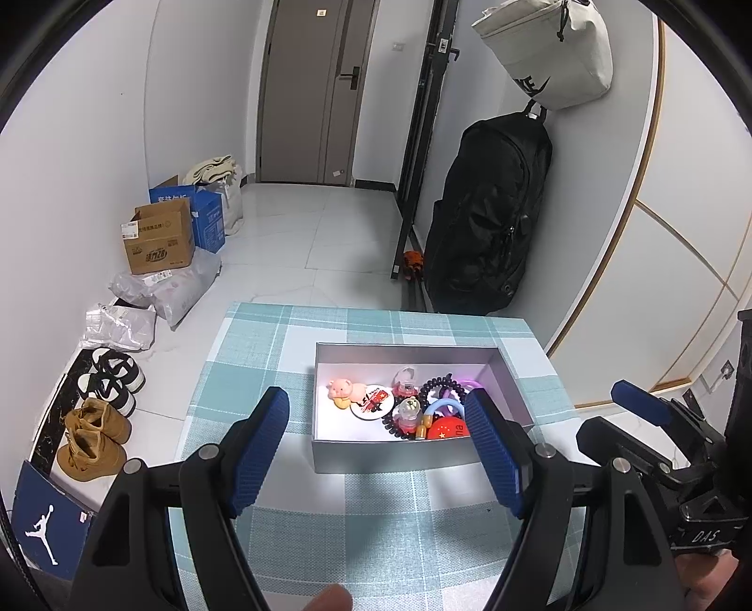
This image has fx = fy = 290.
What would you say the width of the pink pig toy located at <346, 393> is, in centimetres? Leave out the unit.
3.4
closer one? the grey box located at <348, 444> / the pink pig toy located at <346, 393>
grey box
